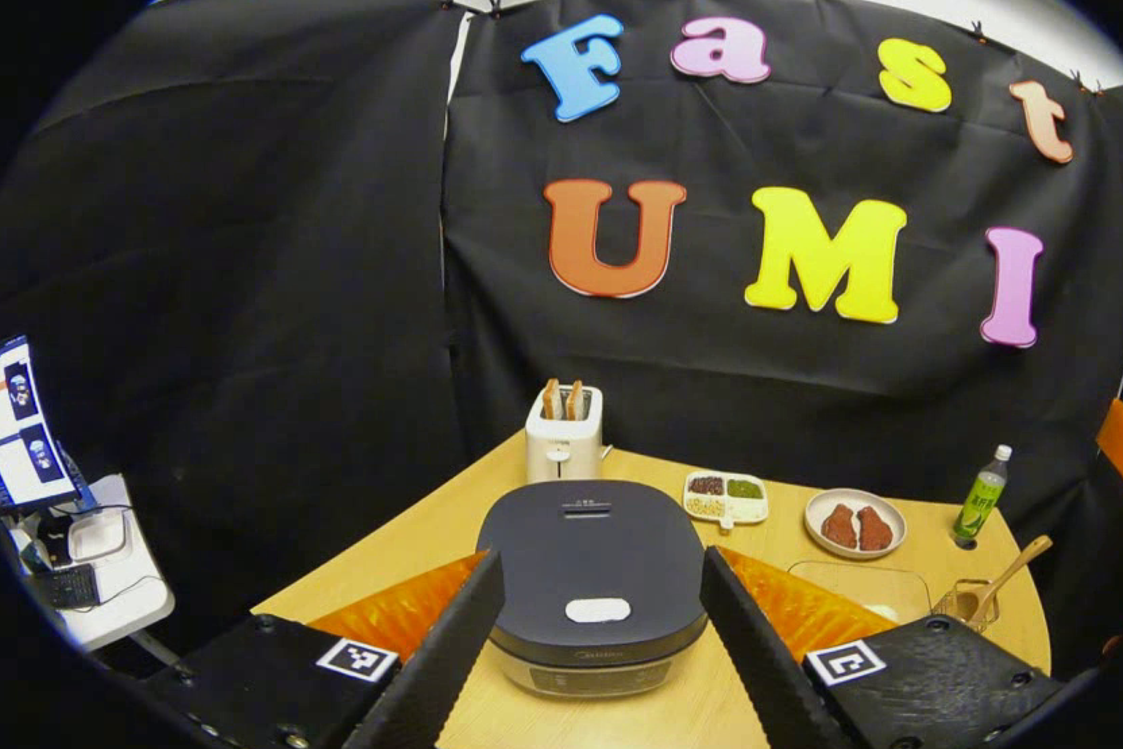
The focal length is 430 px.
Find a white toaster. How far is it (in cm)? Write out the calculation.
Location: (564, 443)
Endpoints: (525, 433), (601, 433)
Apparent size = 601 − 525 = 76 px
True size ≈ 11.5 cm
Distance from the camera = focal length × true size ÷ apparent size = 430 × 11.5 ÷ 76 = 65.1 cm
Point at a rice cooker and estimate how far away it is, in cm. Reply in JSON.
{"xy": [601, 621], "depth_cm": 25.8}
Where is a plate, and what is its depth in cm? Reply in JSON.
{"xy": [853, 497], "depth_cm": 67.2}
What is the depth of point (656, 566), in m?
0.319
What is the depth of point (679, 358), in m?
0.896
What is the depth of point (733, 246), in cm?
80.9
